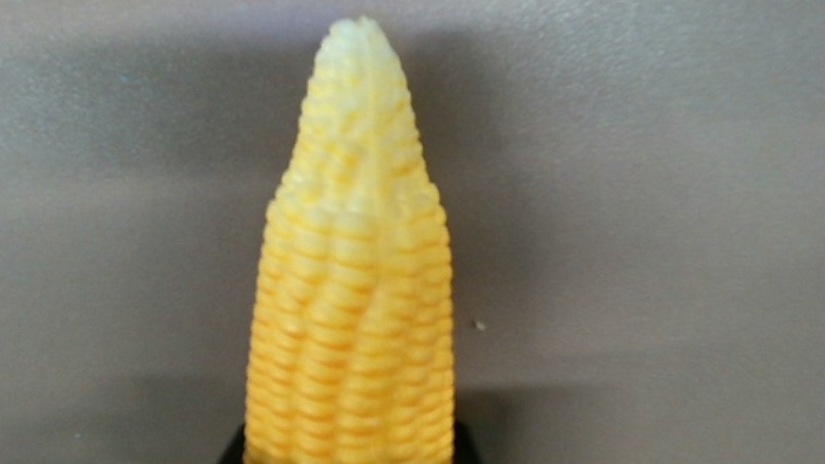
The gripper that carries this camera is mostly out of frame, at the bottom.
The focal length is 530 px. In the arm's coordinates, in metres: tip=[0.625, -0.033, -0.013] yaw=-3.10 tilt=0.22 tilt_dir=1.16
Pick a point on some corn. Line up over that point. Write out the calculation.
Corn: pixel (347, 456)
Spot straight below the gripper: (354, 445)
Offset right in the picture ≈ 0.006 m
Offset up in the picture ≈ 0.035 m (measured parallel to the ground, though from here the point appears below the landing spot)
Picture right, in the arm's axes = (cos(yaw), sin(yaw)) = (cos(-3.10), sin(-3.10)) = (-0.999, -0.042)
Picture up, in the arm's axes = (-sin(yaw), cos(yaw)) = (0.042, -0.999)
Move = offset right * picture right + offset up * picture up = 0.006 * (-0.999, -0.042) + 0.035 * (0.042, -0.999) = (-0.005, -0.035) m
Goal = tip + move = (0.625, -0.033) + (-0.005, -0.035) = (0.620, -0.068) m
Distance to move = sqrt((-0.005)^2 + (-0.035)^2) = 0.035 m
Lined up before moving (within 0.02 m)? 0.035 >= 0.02, so no
